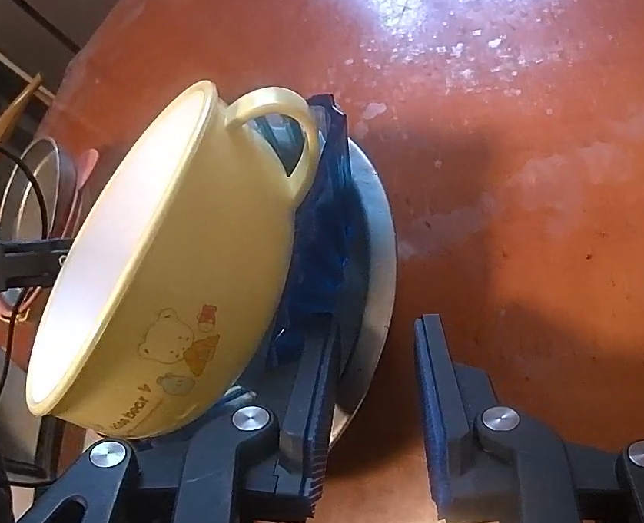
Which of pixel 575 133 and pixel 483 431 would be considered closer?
pixel 483 431

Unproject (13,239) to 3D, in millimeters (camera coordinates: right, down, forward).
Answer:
(-284, -11, 367)

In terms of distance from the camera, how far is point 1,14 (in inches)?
45.18

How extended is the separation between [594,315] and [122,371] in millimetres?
129

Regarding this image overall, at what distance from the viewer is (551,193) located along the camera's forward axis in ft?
0.490

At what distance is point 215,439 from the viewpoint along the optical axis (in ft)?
0.258

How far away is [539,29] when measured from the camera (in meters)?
0.176

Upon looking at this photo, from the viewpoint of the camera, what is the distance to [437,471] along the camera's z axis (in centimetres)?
7.6

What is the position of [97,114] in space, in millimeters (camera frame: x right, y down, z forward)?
(-243, -147, 449)

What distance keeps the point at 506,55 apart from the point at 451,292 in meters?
0.109

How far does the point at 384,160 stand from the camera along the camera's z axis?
0.651ft

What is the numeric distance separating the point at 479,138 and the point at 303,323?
0.109 m

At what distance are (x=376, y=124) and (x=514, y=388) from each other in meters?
0.133

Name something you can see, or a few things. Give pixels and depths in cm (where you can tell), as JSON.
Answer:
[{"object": "blue glass dish", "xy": [325, 233]}, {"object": "yellow bowl", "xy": [167, 263], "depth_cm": 9.1}, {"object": "round metal plate", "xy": [379, 263], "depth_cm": 12.9}]

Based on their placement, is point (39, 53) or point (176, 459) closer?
point (176, 459)

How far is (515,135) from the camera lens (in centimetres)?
16.6

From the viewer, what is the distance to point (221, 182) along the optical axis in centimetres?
10.0
